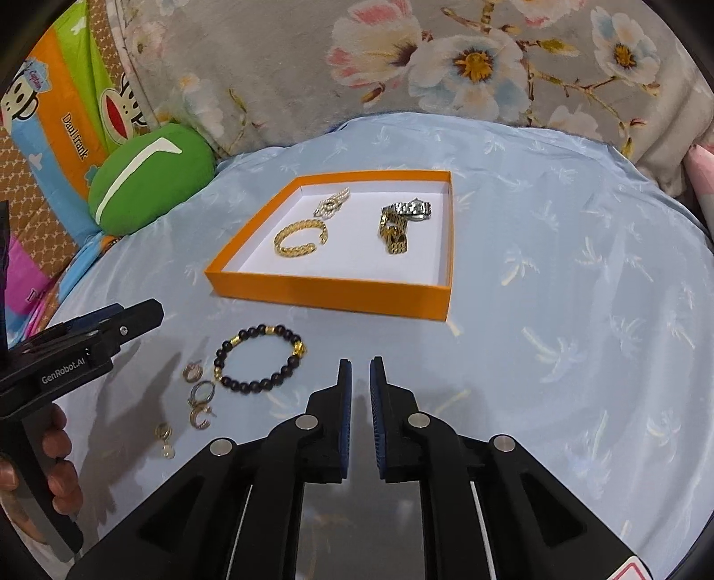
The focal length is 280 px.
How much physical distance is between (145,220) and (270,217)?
0.418m

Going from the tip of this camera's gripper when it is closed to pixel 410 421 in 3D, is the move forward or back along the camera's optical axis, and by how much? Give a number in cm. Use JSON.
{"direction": "back", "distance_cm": 5.3}

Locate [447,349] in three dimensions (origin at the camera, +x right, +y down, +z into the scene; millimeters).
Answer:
(57, 31, 170)

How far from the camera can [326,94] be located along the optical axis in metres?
0.430

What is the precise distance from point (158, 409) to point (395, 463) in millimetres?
197

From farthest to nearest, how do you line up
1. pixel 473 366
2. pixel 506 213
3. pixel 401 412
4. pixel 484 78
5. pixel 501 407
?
pixel 484 78
pixel 506 213
pixel 473 366
pixel 501 407
pixel 401 412

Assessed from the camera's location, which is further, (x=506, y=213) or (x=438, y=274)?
(x=506, y=213)

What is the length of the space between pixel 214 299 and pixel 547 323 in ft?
0.945

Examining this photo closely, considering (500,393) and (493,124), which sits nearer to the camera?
(500,393)

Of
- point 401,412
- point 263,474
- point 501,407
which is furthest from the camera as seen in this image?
point 501,407

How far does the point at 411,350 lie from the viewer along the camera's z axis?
17.4 cm

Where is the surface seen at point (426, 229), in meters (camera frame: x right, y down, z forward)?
(0.068, -0.070, 0.266)

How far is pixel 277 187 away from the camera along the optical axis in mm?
403

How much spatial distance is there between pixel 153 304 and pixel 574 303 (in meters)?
0.304

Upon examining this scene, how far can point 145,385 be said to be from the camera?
0.587ft

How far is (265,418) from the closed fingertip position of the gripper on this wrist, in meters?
0.073

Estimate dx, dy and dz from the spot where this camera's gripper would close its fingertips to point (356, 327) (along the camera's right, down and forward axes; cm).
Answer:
(-0.3, -1.7, 6.5)

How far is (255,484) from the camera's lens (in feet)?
0.169

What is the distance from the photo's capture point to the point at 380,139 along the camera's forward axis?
0.407 m

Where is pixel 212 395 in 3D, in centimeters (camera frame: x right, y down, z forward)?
(-10.3, 6.7, 16.7)

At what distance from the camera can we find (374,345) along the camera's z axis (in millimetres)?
182

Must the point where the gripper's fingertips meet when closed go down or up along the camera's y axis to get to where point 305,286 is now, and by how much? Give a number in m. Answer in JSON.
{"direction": "up", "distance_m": 0.047}

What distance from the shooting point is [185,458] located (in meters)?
0.134

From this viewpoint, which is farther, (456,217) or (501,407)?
(456,217)

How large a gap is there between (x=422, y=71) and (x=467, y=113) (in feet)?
0.381

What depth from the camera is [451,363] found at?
16.2 cm

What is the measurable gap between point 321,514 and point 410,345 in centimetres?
11.8
